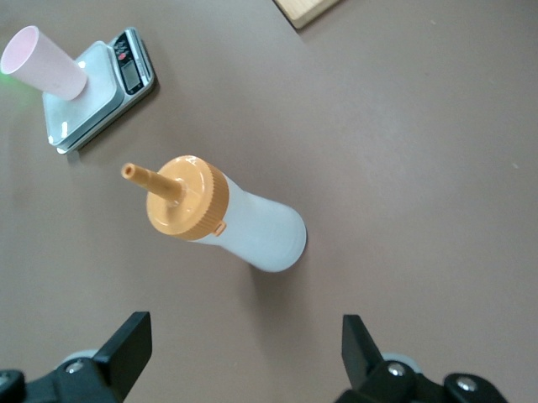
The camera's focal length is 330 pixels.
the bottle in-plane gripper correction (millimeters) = left by 33 / up by 55
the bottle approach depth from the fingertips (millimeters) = 35
